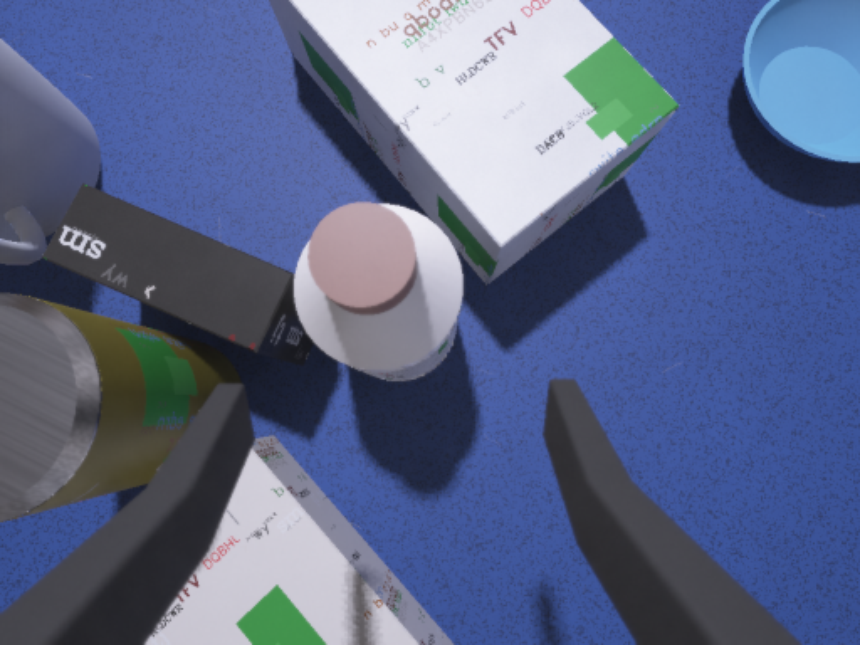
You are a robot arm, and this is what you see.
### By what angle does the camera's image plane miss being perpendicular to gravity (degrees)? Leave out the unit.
9

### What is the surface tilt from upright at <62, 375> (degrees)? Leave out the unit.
90

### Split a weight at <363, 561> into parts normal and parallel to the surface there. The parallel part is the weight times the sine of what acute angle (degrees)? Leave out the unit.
90

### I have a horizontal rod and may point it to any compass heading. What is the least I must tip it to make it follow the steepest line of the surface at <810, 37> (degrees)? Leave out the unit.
44

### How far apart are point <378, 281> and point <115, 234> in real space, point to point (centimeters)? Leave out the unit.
13

